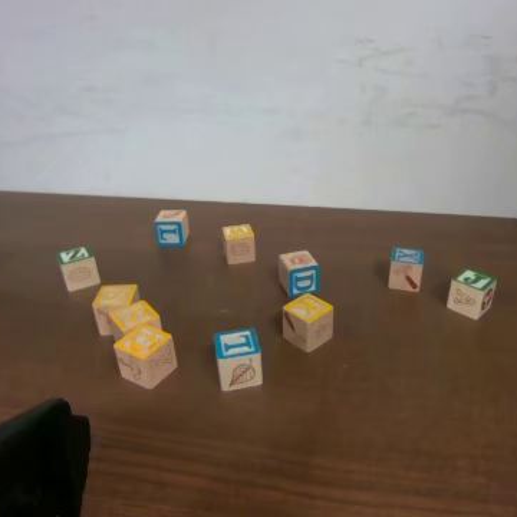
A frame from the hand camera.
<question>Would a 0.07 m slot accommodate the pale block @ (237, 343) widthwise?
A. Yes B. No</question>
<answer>A</answer>
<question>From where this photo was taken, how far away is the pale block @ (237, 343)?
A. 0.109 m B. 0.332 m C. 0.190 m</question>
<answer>B</answer>
